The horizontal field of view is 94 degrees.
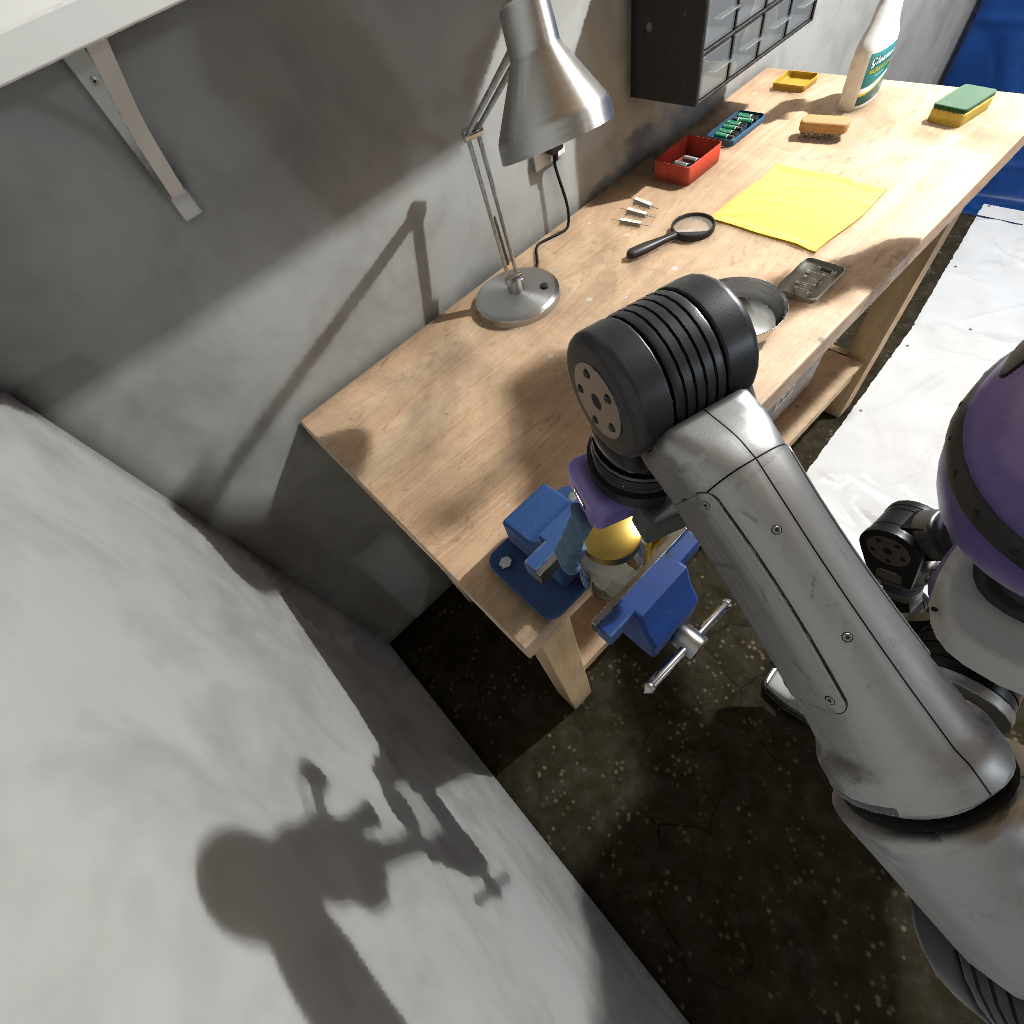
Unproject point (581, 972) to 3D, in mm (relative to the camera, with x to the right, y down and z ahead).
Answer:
(104, 687, 708)

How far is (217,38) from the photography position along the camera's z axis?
551mm

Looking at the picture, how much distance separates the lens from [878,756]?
0.625ft

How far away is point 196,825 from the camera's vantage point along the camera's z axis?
0.319m

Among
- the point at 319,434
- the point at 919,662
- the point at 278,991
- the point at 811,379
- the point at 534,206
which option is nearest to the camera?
the point at 919,662

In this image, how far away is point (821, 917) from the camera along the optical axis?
1048 mm

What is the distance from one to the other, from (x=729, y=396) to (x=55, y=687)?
1.450 feet

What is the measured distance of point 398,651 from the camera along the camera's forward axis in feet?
5.109

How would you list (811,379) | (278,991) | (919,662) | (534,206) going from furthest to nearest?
(811,379) → (534,206) → (278,991) → (919,662)

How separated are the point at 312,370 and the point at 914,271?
1485mm

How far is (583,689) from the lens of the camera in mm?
1268

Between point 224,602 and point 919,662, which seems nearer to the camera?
point 919,662

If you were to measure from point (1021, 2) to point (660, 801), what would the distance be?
3.057 metres

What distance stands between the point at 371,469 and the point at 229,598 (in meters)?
0.284

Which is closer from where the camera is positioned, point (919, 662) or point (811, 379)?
point (919, 662)

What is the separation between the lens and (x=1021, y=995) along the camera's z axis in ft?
0.607

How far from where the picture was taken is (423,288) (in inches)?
36.14

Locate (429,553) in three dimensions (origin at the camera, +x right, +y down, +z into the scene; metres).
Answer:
(-0.120, 0.060, 0.692)

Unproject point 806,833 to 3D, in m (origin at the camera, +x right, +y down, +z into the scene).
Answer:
(0.698, 0.762, 1.125)

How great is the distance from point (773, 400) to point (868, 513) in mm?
1031

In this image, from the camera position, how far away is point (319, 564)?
3.764ft

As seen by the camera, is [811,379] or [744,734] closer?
[744,734]

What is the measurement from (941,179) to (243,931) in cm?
142.9
